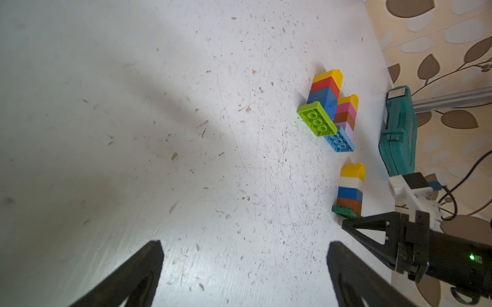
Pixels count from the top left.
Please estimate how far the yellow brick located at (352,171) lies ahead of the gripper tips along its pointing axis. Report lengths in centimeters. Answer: 21.2 cm in the pointing direction.
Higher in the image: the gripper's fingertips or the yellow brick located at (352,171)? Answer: The yellow brick located at (352,171) is higher in the image.
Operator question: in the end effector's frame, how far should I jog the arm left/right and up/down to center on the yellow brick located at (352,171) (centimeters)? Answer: It's 20.4 cm right and 8.6 cm down.
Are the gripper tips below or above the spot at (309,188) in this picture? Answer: The gripper tips appear below the spot at (309,188) in the picture.
